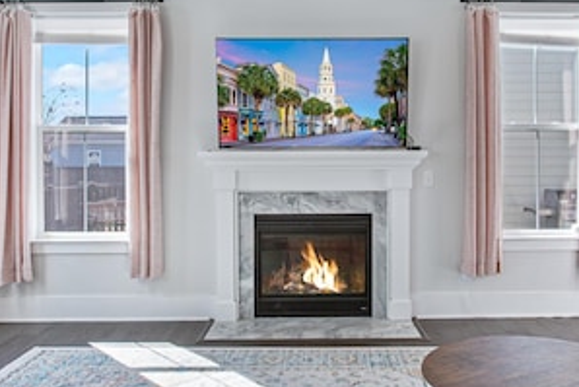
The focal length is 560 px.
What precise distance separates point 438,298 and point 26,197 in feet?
10.8

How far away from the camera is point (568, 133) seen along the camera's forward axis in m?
4.42

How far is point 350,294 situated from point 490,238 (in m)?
1.17

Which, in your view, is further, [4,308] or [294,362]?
[4,308]

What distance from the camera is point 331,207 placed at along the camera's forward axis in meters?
4.38

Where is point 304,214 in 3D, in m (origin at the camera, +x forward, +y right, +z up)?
(4.39, 0.12, -0.16)

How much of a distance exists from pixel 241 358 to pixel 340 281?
118cm

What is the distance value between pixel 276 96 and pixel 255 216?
0.96 meters

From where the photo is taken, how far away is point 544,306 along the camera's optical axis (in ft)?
14.4

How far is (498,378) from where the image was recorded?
6.76ft

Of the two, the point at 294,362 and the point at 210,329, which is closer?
the point at 294,362

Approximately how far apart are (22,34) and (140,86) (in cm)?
99

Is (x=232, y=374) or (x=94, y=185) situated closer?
(x=232, y=374)

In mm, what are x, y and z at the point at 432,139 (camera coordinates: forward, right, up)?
(4362, 1147, 438)

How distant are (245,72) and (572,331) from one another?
3108mm

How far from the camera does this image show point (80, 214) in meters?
4.60

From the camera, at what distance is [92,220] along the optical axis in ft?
15.1

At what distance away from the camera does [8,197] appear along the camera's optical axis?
4.32m

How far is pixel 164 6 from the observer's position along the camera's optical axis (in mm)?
4365

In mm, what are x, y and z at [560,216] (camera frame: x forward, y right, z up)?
(4470, 2237, -189)

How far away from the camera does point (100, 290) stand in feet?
14.9
